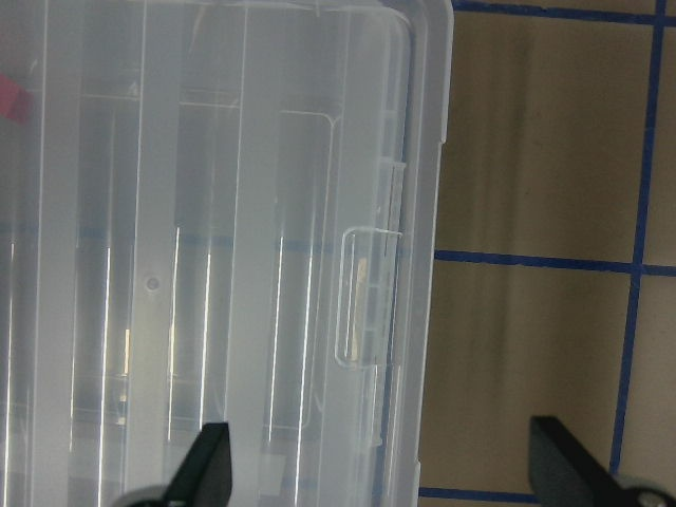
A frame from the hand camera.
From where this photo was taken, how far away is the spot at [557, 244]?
Somewhere near 480mm.
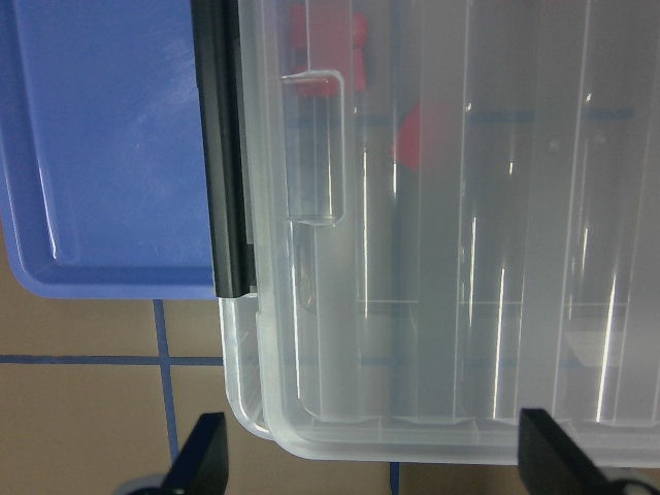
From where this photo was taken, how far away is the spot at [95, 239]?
Somewhere near 466mm.
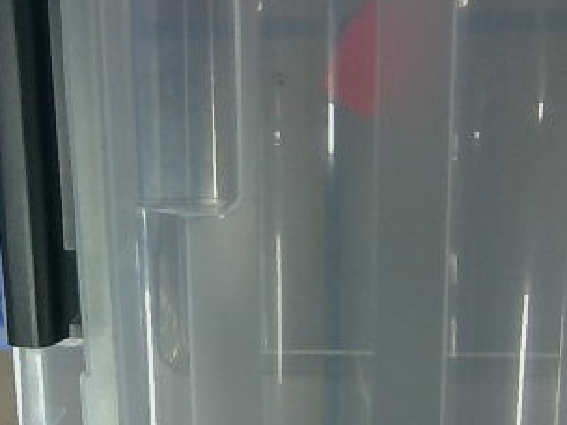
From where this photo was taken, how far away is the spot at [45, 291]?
Somewhere near 278mm.
